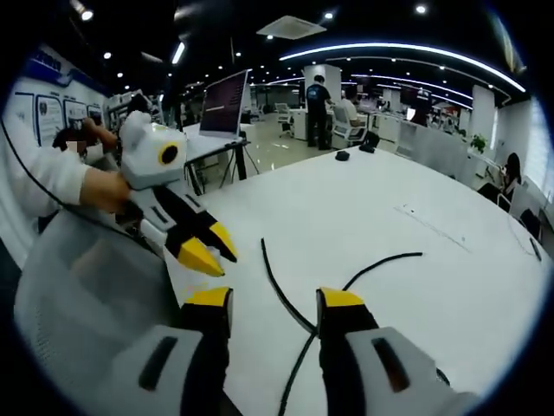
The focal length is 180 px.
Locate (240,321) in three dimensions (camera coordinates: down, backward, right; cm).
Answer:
(16.8, -23.7, -5.6)

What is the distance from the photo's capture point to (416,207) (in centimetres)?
44.6

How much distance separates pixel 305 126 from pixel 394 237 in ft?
12.23

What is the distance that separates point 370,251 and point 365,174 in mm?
419

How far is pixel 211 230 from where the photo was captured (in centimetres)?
19.5

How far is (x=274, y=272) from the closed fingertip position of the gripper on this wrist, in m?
0.20

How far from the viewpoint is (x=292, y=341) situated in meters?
0.21

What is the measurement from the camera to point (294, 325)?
228 mm

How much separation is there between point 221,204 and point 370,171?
1.959 ft

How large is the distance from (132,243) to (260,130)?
16.322 feet

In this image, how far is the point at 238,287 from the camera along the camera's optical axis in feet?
0.95

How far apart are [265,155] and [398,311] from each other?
3.25m

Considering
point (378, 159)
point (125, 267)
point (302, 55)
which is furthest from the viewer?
point (302, 55)

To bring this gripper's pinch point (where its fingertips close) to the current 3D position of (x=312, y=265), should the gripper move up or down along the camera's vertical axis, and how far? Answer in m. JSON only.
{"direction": "down", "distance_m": 0.040}

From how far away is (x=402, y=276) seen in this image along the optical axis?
0.883ft

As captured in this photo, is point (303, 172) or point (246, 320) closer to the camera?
point (246, 320)

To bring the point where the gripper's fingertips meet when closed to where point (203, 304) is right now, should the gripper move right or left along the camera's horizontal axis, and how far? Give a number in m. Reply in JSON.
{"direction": "left", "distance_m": 0.042}

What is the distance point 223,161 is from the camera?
6.744 feet

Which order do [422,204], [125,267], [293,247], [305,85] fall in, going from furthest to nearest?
[305,85], [422,204], [293,247], [125,267]

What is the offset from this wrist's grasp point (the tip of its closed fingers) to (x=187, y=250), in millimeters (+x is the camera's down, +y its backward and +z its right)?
(-24, -32, -90)

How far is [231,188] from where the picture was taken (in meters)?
0.60

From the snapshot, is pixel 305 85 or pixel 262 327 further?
pixel 305 85

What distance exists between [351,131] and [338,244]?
2561 mm

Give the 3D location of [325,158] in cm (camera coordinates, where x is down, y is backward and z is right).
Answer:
(-24.5, -81.7, 23.0)

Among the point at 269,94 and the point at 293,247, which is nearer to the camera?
the point at 293,247

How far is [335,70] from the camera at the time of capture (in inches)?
171.30

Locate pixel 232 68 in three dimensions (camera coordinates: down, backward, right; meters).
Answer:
(-0.570, -0.555, -0.179)
